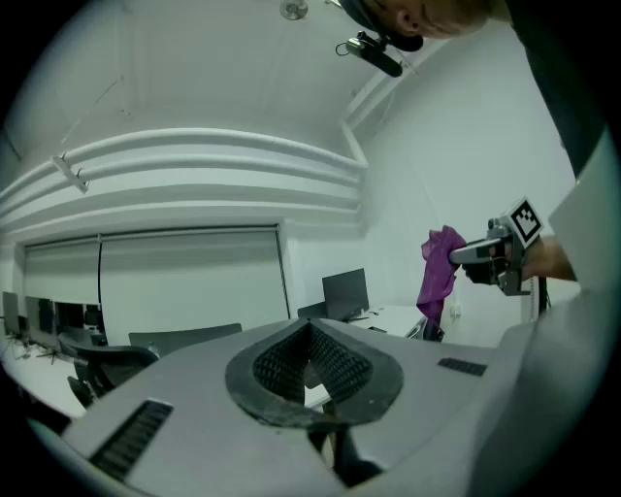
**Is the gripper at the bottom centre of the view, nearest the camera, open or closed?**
Closed at the tips, holding nothing visible

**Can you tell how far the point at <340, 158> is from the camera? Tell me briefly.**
Depth: 0.97m.

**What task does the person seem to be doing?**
The person seems to be picking up or moving a purple cloth with a hand-held gripper.

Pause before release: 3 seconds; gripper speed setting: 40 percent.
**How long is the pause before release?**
The pause before release is 3 seconds.

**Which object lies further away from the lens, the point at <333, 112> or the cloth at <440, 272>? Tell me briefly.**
I think the point at <333, 112>.

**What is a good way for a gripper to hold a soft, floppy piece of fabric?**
Pinch a fold firmly

